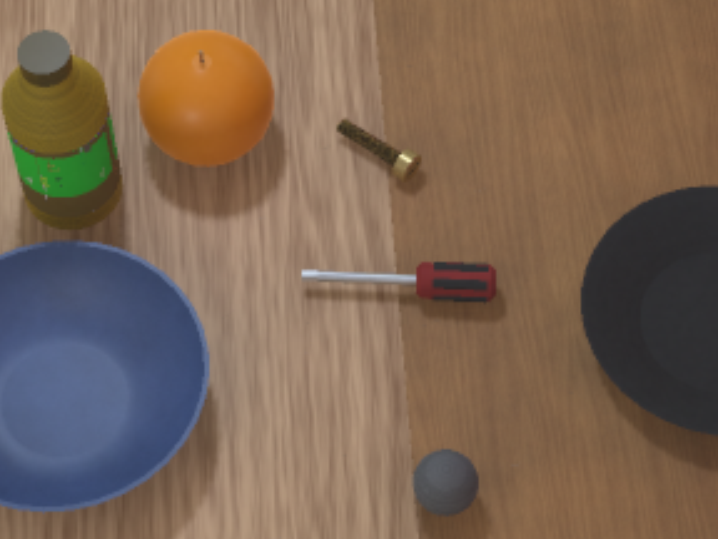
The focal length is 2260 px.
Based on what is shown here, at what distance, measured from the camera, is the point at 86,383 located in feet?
4.321

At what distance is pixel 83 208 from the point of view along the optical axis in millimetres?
1355

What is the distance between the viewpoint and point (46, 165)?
1311 mm

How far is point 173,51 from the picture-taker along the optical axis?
1.351 m

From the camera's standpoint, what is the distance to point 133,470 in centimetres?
127.3

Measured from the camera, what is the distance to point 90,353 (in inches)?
52.23

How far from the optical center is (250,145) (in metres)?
1.365

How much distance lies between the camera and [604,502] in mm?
1282

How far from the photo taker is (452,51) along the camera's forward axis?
143.8 centimetres
